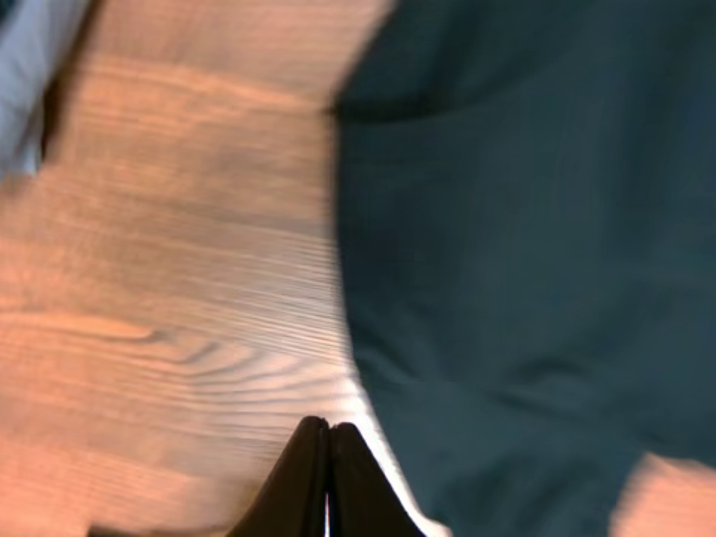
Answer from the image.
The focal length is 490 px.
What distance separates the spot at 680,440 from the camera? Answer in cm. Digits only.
30.3
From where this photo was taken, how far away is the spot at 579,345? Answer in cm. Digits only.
28.7
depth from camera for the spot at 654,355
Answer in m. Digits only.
0.286
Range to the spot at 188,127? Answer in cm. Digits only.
26.2
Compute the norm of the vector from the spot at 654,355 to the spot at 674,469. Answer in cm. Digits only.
8.6
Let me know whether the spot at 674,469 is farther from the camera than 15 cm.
yes
